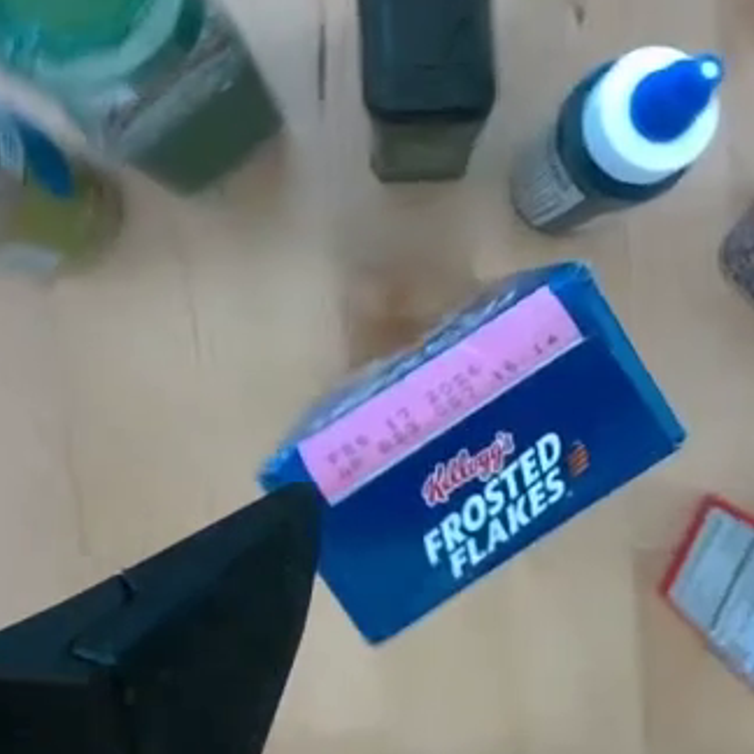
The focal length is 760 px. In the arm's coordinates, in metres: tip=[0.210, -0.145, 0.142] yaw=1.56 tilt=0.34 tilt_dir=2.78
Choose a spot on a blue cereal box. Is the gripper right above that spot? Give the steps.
Blue cereal box: pixel (485, 434)
Where the gripper would land: (506, 488)
Gap right in the picture ≈ -0.003 m
Gap up in the picture ≈ 0.010 m
Picture right, in the arm's axes = (cos(yaw), sin(yaw)) = (cos(1.56), sin(1.56)) = (0.011, 1.000)
Picture up, in the arm's axes = (-sin(yaw), cos(yaw)) = (-1.000, 0.011)
Move = gap right · picture right + gap up · picture up = -0.003 · (0.011, 1.000) + 0.010 · (-1.000, 0.011) = (-0.010, -0.003) m
New position = tip + move = (0.210, -0.145) + (-0.010, -0.003) = (0.200, -0.148) m
Distance to move = √((-0.010)² + (-0.003)²) = 0.010 m
Lined up (within 0.02 m)? 0.010 < 0.02, so yes
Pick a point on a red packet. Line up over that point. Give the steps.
Red packet: pixel (717, 592)
Where the gripper would land: (506, 488)
Gap right in the picture ≈ 0.084 m
Gap up in the picture ≈ -0.050 m
Picture right, in the arm's axes = (cos(yaw), sin(yaw)) = (cos(1.56), sin(1.56)) = (0.011, 1.000)
Picture up, in the arm's axes = (-sin(yaw), cos(yaw)) = (-1.000, 0.011)
Move = gap right · picture right + gap up · picture up = 0.084 · (0.011, 1.000) + (-0.050) · (-1.000, 0.011) = (0.051, 0.083) m
New position = tip + move = (0.210, -0.145) + (0.051, 0.083) = (0.261, -0.062) m
Distance to move = √(0.051² + 0.083²) = 0.097 m
Lined up already (within 0.02 m)? 0.097 ≥ 0.02, so no
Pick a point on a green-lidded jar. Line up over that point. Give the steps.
Green-lidded jar: pixel (105, 29)
Where the gripper would land: (506, 488)
Gap right in the picture ≈ -0.073 m
Gap up in the picture ≈ 0.085 m
Picture right, in the arm's axes = (cos(yaw), sin(yaw)) = (cos(1.56), sin(1.56)) = (0.011, 1.000)
Picture up, in the arm's axes = (-sin(yaw), cos(yaw)) = (-1.000, 0.011)
Move = gap right · picture right + gap up · picture up = -0.073 · (0.011, 1.000) + 0.085 · (-1.000, 0.011) = (-0.086, -0.072) m
New position = tip + move = (0.210, -0.145) + (-0.086, -0.072) = (0.124, -0.217) m
Distance to move = √((-0.086)² + (-0.072)²) = 0.112 m
Lined up already (within 0.02 m)? 0.112 ≥ 0.02, so no
